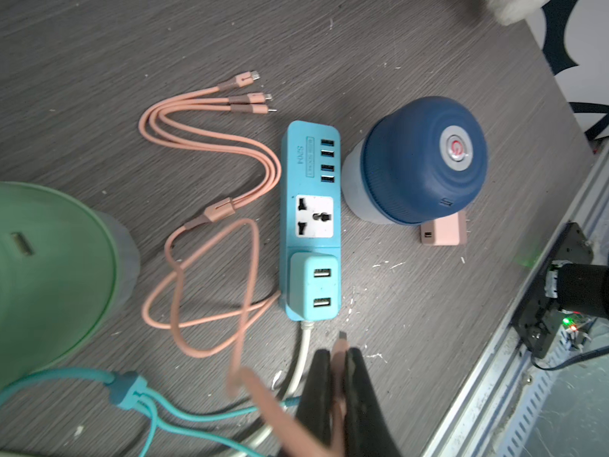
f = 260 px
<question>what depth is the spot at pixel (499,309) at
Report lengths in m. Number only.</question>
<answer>0.311</answer>
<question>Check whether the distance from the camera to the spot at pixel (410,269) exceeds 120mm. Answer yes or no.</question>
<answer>yes</answer>
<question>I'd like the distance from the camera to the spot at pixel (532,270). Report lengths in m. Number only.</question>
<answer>0.332</answer>
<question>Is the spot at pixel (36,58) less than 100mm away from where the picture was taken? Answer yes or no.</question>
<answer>no</answer>
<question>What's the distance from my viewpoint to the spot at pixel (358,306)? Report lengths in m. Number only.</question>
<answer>0.256</answer>
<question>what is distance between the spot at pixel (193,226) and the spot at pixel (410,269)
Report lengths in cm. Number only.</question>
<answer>22.0</answer>
